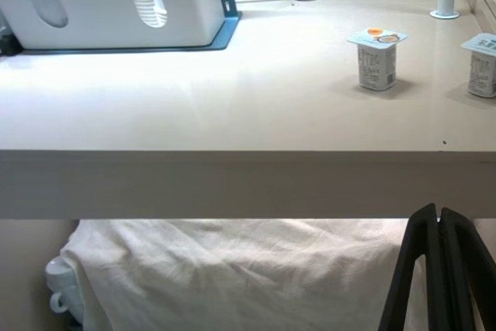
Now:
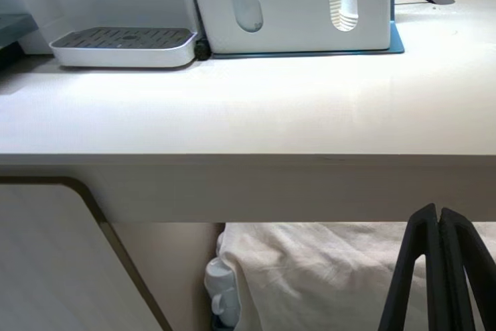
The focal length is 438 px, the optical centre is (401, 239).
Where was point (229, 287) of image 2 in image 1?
[70, 285]
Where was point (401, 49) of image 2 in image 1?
[224, 46]
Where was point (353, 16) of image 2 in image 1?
[164, 12]
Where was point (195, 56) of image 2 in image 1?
[1, 51]
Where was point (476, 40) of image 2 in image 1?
[310, 36]
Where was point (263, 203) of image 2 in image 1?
[21, 200]
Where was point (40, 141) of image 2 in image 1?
out of view
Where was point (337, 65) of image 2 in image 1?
[147, 62]
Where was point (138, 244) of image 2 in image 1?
out of view
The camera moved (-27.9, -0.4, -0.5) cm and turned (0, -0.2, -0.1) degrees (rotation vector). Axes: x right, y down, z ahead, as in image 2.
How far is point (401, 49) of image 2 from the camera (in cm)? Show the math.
Match in image 1: (224, 46)
Lens distortion: small
Without the rotation = (224, 46) rotated by (0, 0.2, 0.1) degrees = (226, 46)
Parallax in x = 226 - 401 = -175 px
Pixels from centre = 226 - 401 = -175 px
Depth = (focal length × move right - pixels from centre × move ahead) / parallax = (438 × (-27.9) - (-175) × (-0.5)) / (-175) = (-12220.2 - 87.5) / (-175) = -12307.7 / (-175) = 70.3 cm
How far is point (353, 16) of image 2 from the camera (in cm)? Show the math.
Match in image 1: (164, 12)
Lens distortion: small
Without the rotation = (164, 12) rotated by (0, 0.2, 0.1) degrees = (166, 12)
Parallax in x = 166 - 353 = -187 px
Pixels from centre = 166 - 401 = -235 px
Depth = (focal length × move right - pixels from centre × move ahead) / parallax = (438 × (-27.9) - (-235) × (-0.5)) / (-187) = (-12220.2 - 117.5) / (-187) = -12337.7 / (-187) = 66.0 cm
